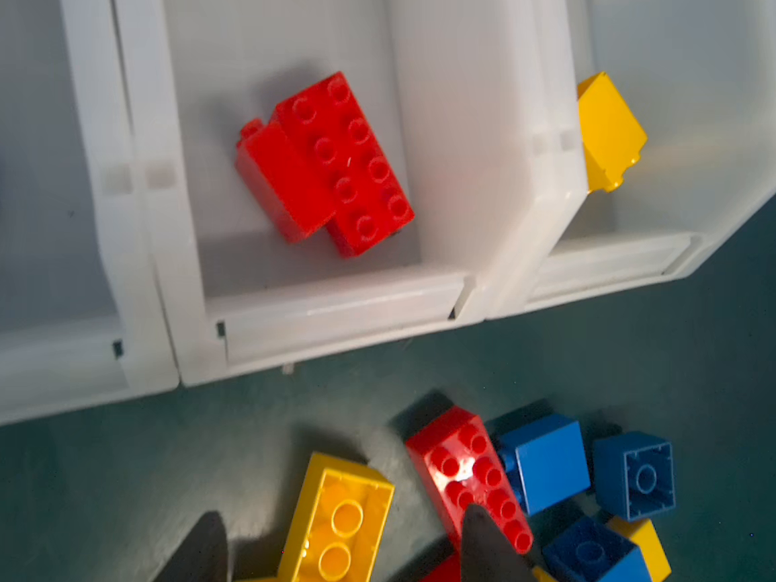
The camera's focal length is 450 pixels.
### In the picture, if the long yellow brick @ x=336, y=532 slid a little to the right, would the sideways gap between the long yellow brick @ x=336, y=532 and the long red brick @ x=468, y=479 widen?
no

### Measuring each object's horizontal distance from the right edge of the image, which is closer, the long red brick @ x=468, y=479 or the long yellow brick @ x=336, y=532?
the long red brick

